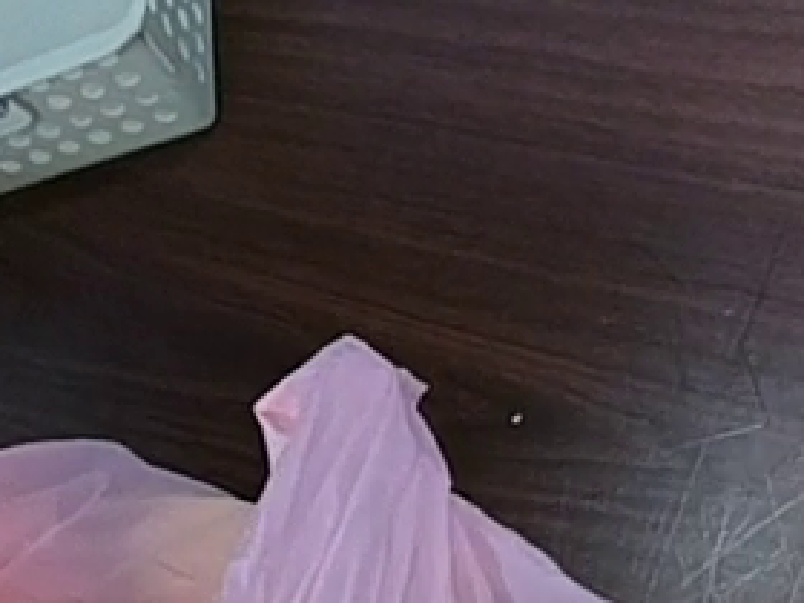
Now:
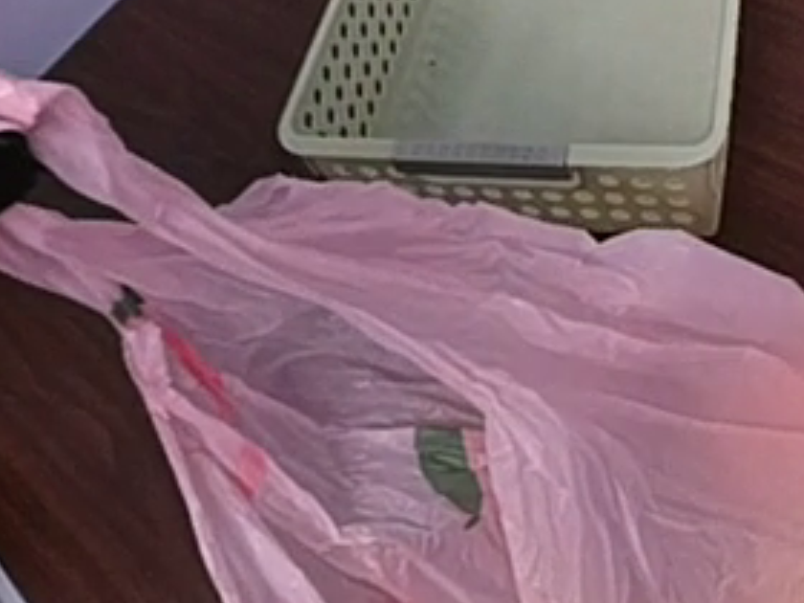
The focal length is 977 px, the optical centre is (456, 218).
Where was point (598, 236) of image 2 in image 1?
[102, 172]
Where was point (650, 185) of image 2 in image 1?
[103, 90]
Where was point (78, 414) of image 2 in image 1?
out of view
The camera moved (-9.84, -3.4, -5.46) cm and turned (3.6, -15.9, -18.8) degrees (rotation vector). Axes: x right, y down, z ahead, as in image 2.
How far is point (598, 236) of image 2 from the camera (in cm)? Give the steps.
Same point in image 1: (102, 172)
Lens distortion: too large to triangulate
Depth by eye ≈ 47.4 cm
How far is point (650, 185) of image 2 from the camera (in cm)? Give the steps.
Same point in image 1: (103, 90)
Lens distortion: too large to triangulate
Depth by eye ≈ 41.6 cm
